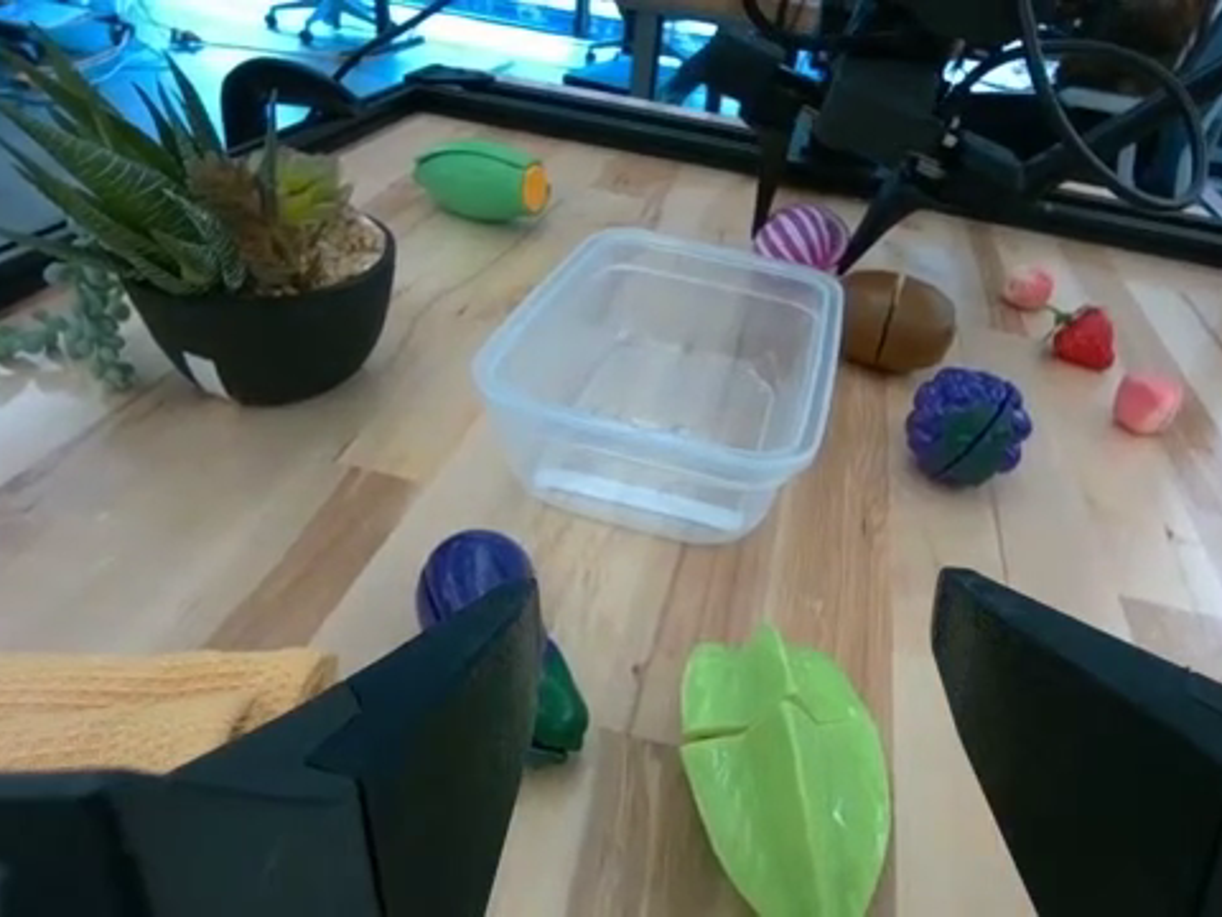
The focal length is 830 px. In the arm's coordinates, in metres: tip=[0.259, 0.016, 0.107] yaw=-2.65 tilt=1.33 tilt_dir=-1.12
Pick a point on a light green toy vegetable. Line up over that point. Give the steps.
Light green toy vegetable: at (782, 739)
Where the gripper would land: below the picture
Error right in the picture ~ 0.031 m
Error up in the picture ~ 0.043 m
Picture right, in the arm's axes = (cos(yaw), sin(yaw)) = (cos(-2.65), sin(-2.65)) = (-0.882, -0.472)
Picture up, in the arm's axes = (-sin(yaw), cos(yaw)) = (0.472, -0.882)
Move = error right * picture right + error up * picture up = 0.031 * (-0.882, -0.472) + 0.043 * (0.472, -0.882) = (-0.007, -0.053) m
Goal = tip + move = (0.259, 0.016) + (-0.007, -0.053) = (0.252, -0.037) m
Distance to move = sqrt((-0.007)**2 + (-0.053)**2) = 0.053 m
Lined up before the move (within 0.02 m)? 0.053 >= 0.02, so no
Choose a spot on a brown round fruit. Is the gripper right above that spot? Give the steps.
Brown round fruit: at (899, 309)
Where the gripper would land: below the picture
Error right in the picture ~ 0.121 m
Error up in the picture ~ 0.302 m
Picture right, in the arm's axes = (cos(yaw), sin(yaw)) = (cos(-2.65), sin(-2.65)) = (-0.882, -0.472)
Picture up, in the arm's axes = (-sin(yaw), cos(yaw)) = (0.472, -0.882)
Move = error right * picture right + error up * picture up = 0.121 * (-0.882, -0.472) + 0.302 * (0.472, -0.882) = (0.036, -0.323) m
Goal = tip + move = (0.259, 0.016) + (0.036, -0.323) = (0.295, -0.307) m
Distance to move = sqrt(0.036**2 + (-0.323)**2) = 0.325 m
Lined up (within 0.02 m)? 0.325 >= 0.02, so no
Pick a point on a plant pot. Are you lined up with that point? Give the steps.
Plant pot: at (268, 347)
Where the gripper would land: below the picture
Error right in the picture ~ -0.146 m
Error up in the picture ~ 0.202 m
Picture right, in the arm's axes = (cos(yaw), sin(yaw)) = (cos(-2.65), sin(-2.65)) = (-0.882, -0.472)
Picture up, in the arm's axes = (-sin(yaw), cos(yaw)) = (0.472, -0.882)
Move = error right * picture right + error up * picture up = -0.146 * (-0.882, -0.472) + 0.202 * (0.472, -0.882) = (0.224, -0.109) m
Goal = tip + move = (0.259, 0.016) + (0.224, -0.109) = (0.483, -0.093) m
Distance to move = sqrt(0.224**2 + (-0.109)**2) = 0.249 m
Lined up (within 0.02 m)? 0.249 >= 0.02, so no
